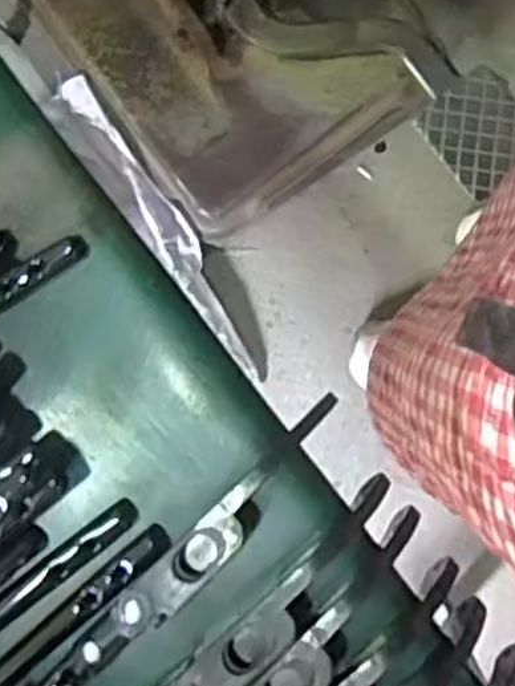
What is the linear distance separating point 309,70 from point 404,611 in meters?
0.810

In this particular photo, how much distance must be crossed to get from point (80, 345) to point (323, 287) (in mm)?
800

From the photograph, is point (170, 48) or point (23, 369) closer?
point (23, 369)

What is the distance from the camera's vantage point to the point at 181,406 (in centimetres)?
48.8

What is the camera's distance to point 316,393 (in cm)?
126.6

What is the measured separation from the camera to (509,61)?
3.996 ft

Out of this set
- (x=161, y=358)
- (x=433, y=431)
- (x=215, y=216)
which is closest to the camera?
(x=161, y=358)

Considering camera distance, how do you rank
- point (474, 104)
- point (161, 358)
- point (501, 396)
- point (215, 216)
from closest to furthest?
1. point (501, 396)
2. point (161, 358)
3. point (474, 104)
4. point (215, 216)

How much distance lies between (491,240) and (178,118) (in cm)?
53.4

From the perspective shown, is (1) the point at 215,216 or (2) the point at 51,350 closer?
(2) the point at 51,350

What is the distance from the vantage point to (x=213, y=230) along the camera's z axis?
1225 millimetres

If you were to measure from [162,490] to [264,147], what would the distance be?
0.773 meters

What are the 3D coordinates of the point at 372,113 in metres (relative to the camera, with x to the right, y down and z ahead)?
(0.171, -0.340, 1.178)

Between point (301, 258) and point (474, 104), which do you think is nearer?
point (474, 104)

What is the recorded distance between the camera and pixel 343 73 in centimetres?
111.6

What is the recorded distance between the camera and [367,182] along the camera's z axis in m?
1.235

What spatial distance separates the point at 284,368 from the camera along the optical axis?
1262 millimetres

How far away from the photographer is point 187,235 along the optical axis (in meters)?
1.219

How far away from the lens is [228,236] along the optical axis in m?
1.231

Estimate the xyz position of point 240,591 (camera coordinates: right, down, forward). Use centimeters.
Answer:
(-0.8, 12.6, 47.6)

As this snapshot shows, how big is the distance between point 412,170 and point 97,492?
878 mm

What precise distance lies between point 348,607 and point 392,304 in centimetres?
81.8

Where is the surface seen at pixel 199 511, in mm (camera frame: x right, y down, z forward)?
(-31, 89, 493)
